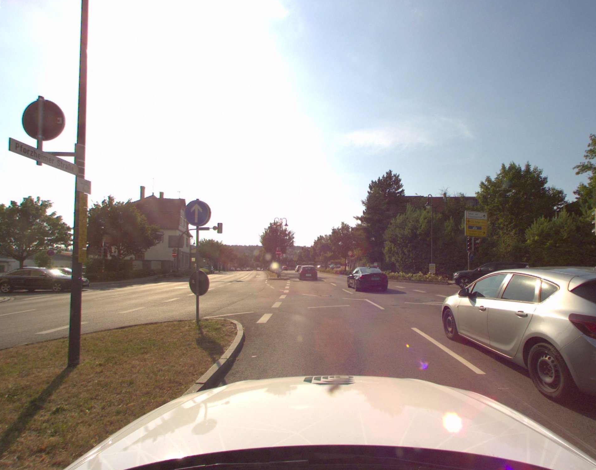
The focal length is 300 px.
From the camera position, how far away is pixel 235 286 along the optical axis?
895 inches

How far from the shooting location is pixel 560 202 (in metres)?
34.2

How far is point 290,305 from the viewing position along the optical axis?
1119 centimetres

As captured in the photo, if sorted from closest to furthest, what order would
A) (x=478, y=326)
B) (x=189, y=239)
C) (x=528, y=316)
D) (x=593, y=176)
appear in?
(x=528, y=316) < (x=478, y=326) < (x=593, y=176) < (x=189, y=239)

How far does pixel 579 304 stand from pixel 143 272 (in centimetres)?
4266

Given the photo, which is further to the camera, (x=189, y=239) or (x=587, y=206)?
(x=189, y=239)

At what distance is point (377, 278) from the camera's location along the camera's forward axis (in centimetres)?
1607

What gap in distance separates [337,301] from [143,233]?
3159cm

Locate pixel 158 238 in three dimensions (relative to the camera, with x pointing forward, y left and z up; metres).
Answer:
(37.92, 16.35, -0.53)

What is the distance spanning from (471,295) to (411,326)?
2442mm

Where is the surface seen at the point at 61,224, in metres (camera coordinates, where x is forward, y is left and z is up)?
(32.08, 22.88, 0.88)

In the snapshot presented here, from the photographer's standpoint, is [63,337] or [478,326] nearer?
[478,326]

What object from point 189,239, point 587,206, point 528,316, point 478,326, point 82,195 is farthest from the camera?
point 189,239

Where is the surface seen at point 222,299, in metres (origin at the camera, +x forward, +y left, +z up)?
(13.84, 3.34, -2.91)

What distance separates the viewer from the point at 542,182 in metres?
33.1

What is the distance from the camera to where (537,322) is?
3220mm

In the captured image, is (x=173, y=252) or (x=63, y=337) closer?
(x=63, y=337)

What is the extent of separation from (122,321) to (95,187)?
5.13 metres

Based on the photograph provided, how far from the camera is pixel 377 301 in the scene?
11781 mm

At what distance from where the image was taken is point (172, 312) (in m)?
10.2

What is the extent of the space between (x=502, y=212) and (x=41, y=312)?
142 ft

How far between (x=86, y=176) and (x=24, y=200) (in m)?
31.1

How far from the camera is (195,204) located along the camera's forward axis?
7.47m
